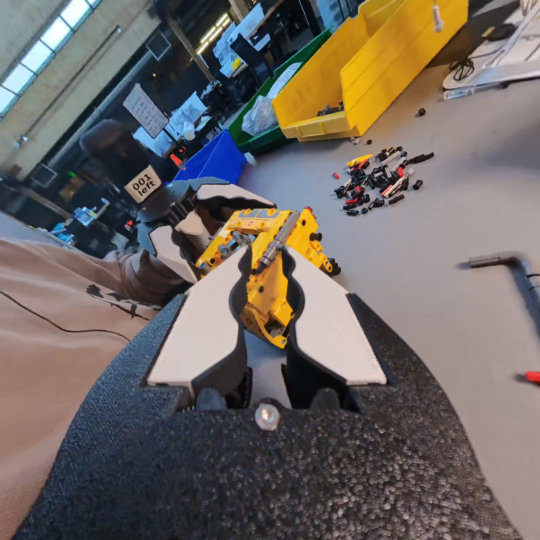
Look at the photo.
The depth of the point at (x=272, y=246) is 16.2 centimetres.
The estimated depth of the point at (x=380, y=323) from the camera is 8.1 centimetres.
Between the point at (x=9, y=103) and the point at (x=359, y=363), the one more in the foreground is the point at (x=359, y=363).
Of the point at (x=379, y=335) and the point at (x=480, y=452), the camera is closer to the point at (x=379, y=335).
